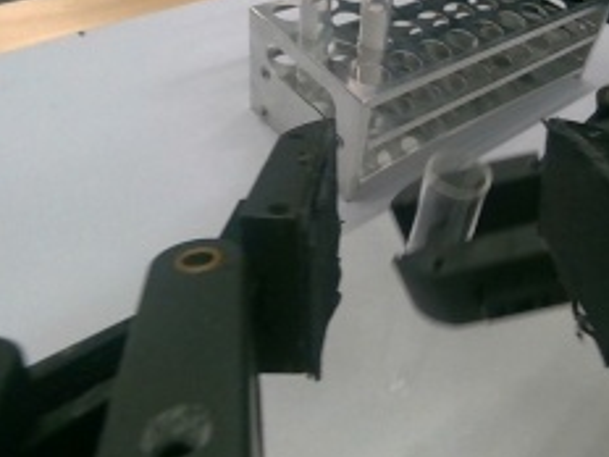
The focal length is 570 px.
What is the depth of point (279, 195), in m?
0.083
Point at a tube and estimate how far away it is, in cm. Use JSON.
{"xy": [450, 203], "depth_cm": 13.7}
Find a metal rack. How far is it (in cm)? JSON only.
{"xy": [484, 40], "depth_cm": 33.4}
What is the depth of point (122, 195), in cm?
30.4
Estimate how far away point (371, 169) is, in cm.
32.2
